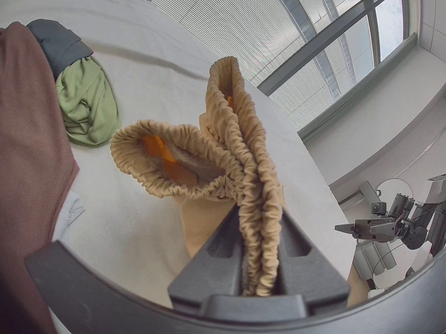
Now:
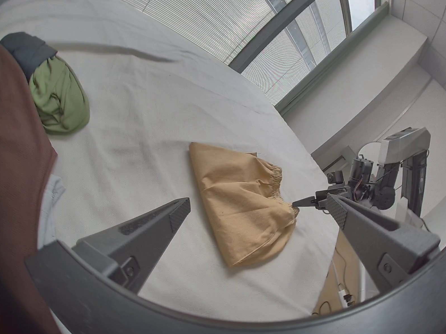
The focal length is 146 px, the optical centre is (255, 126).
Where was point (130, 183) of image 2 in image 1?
[158, 209]
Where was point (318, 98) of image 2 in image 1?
[341, 128]
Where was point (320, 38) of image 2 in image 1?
[346, 66]
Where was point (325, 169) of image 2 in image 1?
[340, 203]
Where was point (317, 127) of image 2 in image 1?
[337, 158]
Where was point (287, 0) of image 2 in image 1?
[316, 27]
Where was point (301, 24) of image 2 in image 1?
[327, 50]
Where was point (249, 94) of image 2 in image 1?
[275, 120]
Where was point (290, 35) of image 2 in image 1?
[319, 64]
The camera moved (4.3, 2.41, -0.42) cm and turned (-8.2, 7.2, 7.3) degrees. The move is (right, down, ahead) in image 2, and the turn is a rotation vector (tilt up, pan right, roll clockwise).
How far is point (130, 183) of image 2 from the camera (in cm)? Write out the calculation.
Same point in image 1: (158, 209)
Lens distortion: too large to triangulate
Estimated depth ≈ 16.1 cm
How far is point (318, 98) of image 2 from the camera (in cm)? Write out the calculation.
Same point in image 1: (341, 128)
Lens distortion: too large to triangulate
Estimated depth ≈ 203.0 cm
